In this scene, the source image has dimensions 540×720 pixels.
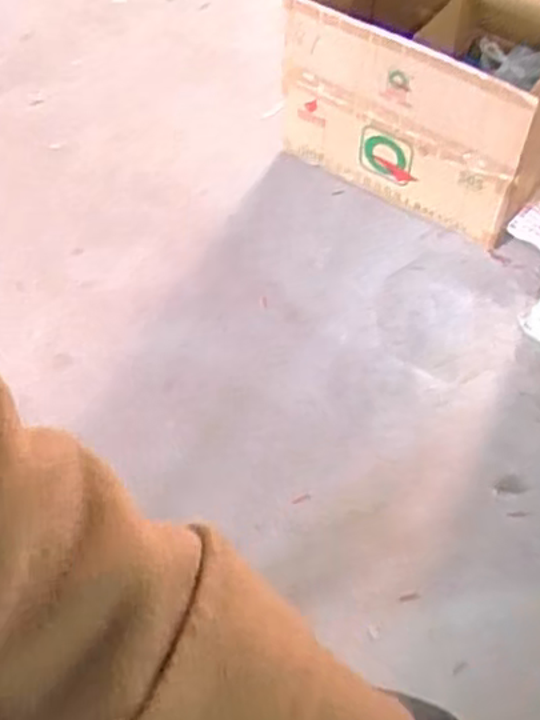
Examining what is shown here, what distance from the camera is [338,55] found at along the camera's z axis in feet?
3.527

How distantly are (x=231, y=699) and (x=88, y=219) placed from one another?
106.9cm

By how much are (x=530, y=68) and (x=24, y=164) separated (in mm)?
788

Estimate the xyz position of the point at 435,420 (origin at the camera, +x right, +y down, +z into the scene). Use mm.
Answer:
(219, 80, 1075)

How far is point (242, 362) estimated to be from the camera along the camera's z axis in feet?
3.661

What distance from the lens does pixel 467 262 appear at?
3.939 feet

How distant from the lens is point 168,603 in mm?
274

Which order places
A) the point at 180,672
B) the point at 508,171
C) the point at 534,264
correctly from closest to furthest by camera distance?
the point at 180,672 → the point at 508,171 → the point at 534,264

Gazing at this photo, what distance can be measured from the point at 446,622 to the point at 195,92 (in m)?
0.916

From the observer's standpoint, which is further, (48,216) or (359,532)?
(48,216)

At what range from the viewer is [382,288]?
1183mm

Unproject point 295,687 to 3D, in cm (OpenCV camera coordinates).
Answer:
(0.9, 11.0, 27.9)

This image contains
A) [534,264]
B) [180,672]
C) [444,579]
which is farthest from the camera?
[534,264]

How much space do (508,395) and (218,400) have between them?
0.389 m

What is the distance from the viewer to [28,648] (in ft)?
0.820

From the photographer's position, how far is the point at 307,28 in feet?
3.442

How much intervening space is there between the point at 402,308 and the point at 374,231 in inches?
5.55

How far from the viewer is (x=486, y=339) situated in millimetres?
1134

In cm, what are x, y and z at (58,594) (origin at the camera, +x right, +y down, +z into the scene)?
(-6.5, 7.2, 25.5)

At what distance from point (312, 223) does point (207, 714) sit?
40.23 inches

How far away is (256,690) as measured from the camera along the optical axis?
0.272 m

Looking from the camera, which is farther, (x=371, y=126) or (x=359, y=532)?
(x=371, y=126)

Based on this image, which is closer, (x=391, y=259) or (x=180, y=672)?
(x=180, y=672)
